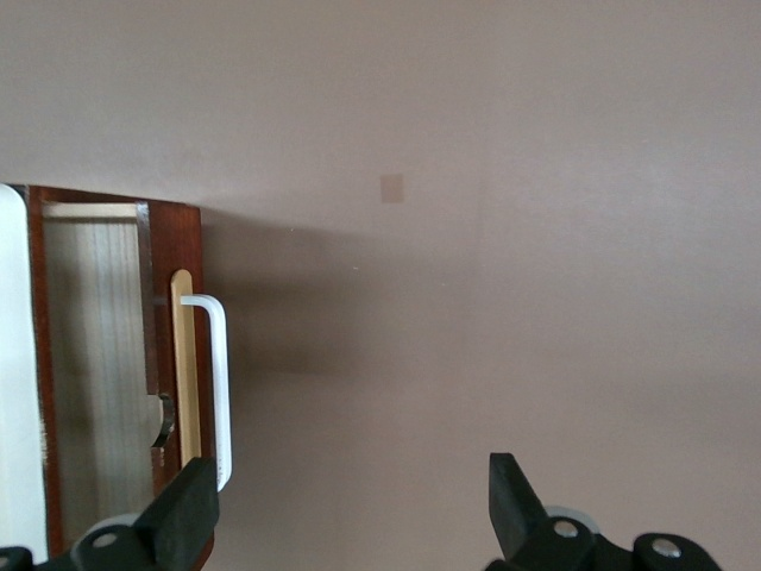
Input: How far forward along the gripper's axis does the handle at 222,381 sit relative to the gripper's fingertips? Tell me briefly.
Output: 24.5 cm or so.
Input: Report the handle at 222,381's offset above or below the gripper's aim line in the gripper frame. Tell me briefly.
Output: Move the gripper 7.0 cm down.
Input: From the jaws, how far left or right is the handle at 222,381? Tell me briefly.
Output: About 13.2 cm to the left.
